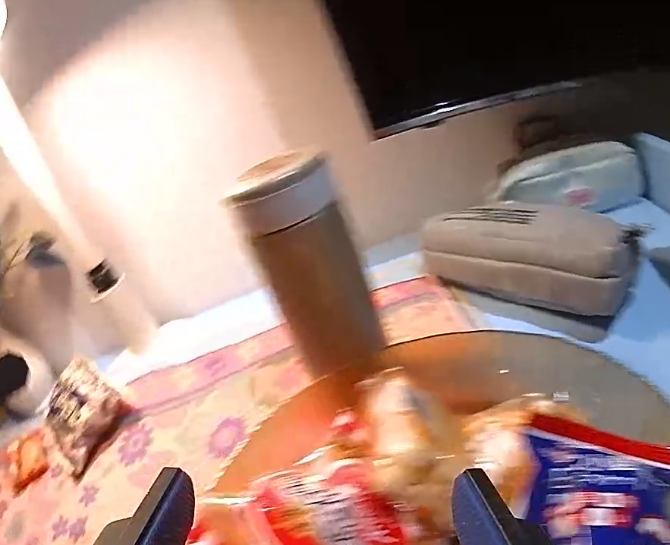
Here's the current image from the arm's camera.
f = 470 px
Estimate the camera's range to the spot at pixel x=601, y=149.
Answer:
473 mm
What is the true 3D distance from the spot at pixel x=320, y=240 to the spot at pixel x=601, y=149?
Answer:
396 mm
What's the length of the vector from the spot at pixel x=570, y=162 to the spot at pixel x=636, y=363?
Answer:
262 mm
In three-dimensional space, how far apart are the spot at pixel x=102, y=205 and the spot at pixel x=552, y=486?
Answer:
573 mm
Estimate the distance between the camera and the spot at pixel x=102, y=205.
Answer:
544 mm
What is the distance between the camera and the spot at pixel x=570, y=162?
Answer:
478 mm
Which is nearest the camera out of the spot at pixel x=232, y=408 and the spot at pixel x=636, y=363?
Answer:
the spot at pixel x=636, y=363
